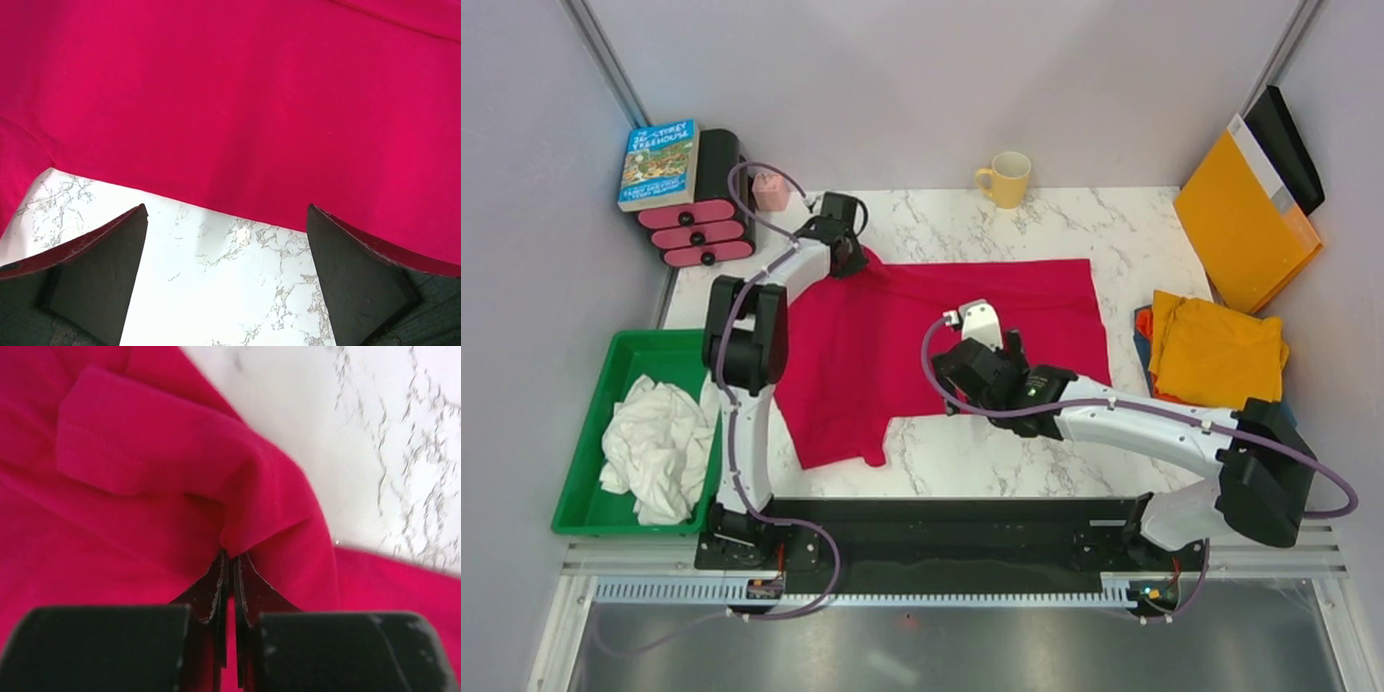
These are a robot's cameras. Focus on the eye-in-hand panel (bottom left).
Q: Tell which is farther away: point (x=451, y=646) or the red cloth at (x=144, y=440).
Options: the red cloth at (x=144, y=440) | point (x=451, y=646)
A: point (x=451, y=646)
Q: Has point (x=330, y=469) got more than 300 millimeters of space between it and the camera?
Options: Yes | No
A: No
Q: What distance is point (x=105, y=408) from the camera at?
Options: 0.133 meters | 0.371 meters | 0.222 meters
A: 0.133 meters
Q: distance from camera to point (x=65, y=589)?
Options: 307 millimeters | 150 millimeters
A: 150 millimeters
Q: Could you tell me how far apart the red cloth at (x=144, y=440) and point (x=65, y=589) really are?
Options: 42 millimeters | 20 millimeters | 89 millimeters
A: 89 millimeters
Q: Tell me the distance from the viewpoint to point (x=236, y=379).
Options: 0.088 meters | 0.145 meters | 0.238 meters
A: 0.145 meters
